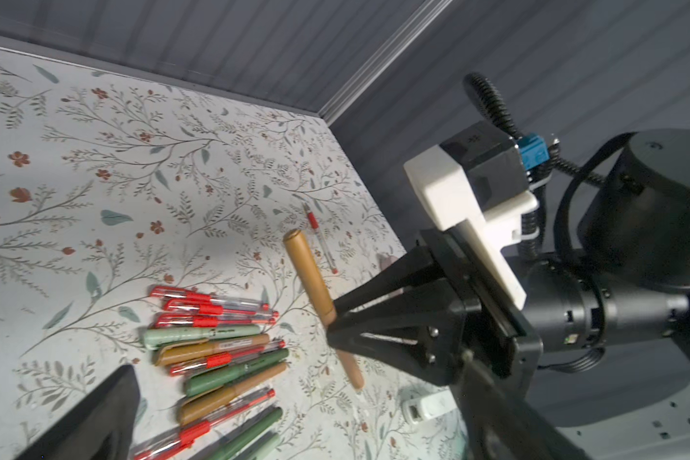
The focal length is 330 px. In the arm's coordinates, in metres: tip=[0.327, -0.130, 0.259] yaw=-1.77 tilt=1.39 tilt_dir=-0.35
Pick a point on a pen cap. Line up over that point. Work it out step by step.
Pen cap: pixel (220, 377)
Spot straight below the gripper: below the picture
Error right in the picture ~ 0.091 m
Error up in the picture ~ 0.097 m
Picture right, in the arm's axes = (cos(yaw), sin(yaw)) = (cos(-1.77), sin(-1.77)) = (-0.198, -0.980)
Picture up, in the arm's axes = (-sin(yaw), cos(yaw)) = (0.980, -0.198)
Move = error right * picture right + error up * picture up = 0.091 * (-0.198, -0.980) + 0.097 * (0.980, -0.198) = (0.077, -0.108) m
Goal = tip + move = (0.327, -0.130) + (0.077, -0.108) = (0.404, -0.238) m
Length of the move = sqrt(0.077**2 + (-0.108)**2) = 0.133 m
Lined up before moving (within 0.02 m)? 0.133 >= 0.02, so no
